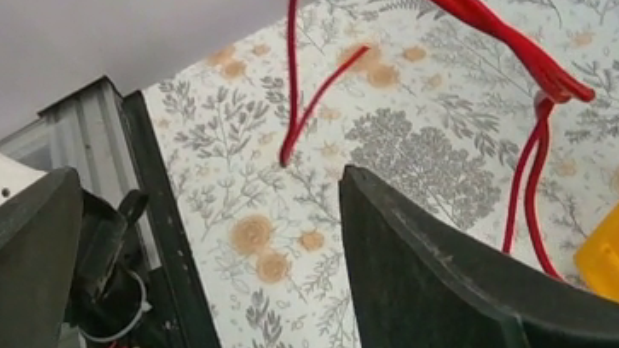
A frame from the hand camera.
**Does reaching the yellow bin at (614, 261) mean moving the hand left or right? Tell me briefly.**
It's right for the yellow bin at (614, 261).

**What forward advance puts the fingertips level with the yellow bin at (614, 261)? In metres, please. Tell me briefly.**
0.105 metres ahead.

